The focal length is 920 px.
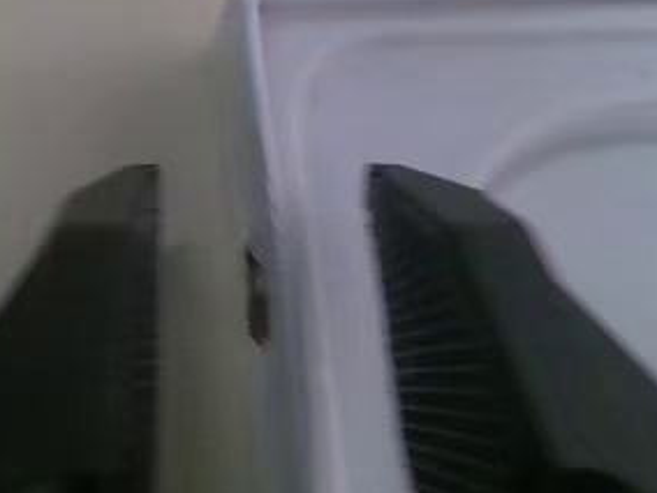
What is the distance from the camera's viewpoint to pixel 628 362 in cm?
7.0

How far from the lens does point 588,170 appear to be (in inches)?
4.93

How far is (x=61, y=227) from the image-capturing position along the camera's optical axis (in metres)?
0.076

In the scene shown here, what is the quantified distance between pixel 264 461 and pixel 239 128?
37 millimetres

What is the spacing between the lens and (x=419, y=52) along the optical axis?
0.116 meters

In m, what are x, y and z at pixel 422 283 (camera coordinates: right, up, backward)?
(0.008, -0.003, -0.083)

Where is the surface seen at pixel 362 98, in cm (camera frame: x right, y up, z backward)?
(0.4, 1.8, -11.1)

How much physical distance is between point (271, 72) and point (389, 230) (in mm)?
28

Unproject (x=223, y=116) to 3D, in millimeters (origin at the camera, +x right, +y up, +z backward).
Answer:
(-13, 16, -112)

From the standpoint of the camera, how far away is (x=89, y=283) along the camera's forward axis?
0.070 meters

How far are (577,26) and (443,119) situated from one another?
2.6cm

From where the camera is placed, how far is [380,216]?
9.1 cm

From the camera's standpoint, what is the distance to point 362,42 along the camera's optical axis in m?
0.113

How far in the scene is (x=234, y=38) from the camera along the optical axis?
10.6cm

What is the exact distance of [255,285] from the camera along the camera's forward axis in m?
0.104
